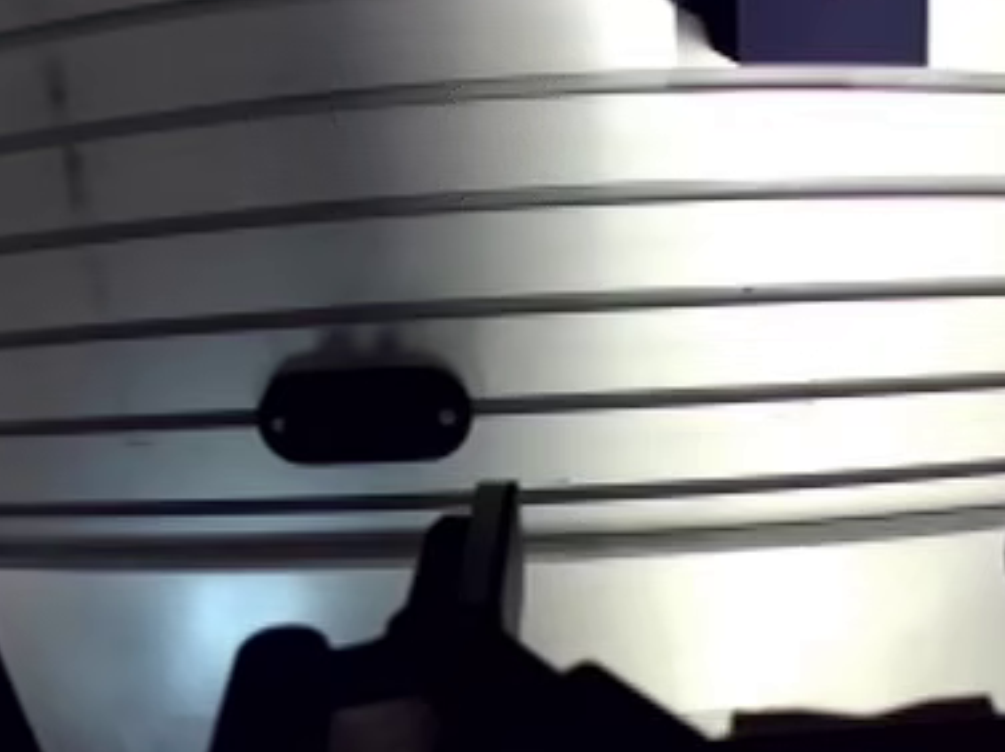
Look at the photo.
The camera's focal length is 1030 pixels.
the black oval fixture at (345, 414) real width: 0.04 m.
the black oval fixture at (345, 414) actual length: 0.10 m.
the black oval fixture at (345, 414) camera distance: 0.47 m.
